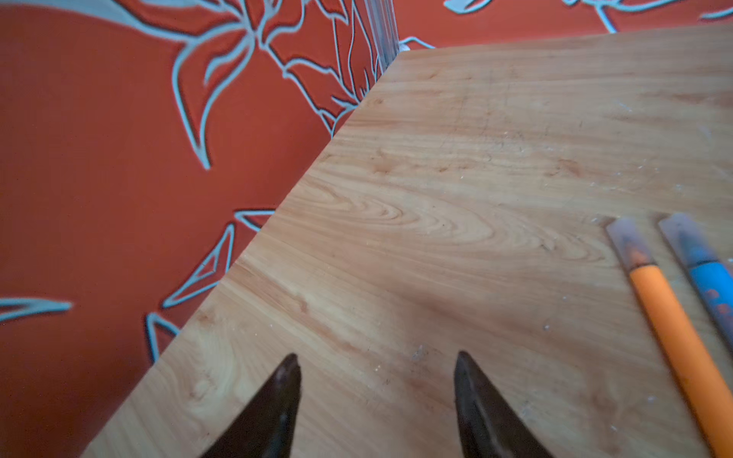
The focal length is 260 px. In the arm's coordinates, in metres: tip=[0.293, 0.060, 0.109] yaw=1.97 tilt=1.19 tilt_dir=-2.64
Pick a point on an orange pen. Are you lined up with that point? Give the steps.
Orange pen: at (674, 329)
Spot straight below the gripper: (410, 407)
Error right in the image: about 0.151 m
Error up in the image: about 0.024 m
Image right, in the arm's axes = (cos(yaw), sin(yaw)) = (cos(1.97), sin(1.97)) = (-0.389, 0.921)
Image up, in the arm's axes = (-sin(yaw), cos(yaw)) = (-0.921, -0.389)
Move = error right * image right + error up * image up = 0.151 * (-0.389, 0.921) + 0.024 * (-0.921, -0.389) = (-0.081, 0.130) m
New position = tip + move = (0.293, 0.060) + (-0.081, 0.130) = (0.212, 0.190) m
Length of the move = sqrt((-0.081)^2 + 0.130^2) = 0.153 m
Lined up (within 0.02 m)? 0.153 >= 0.02, so no
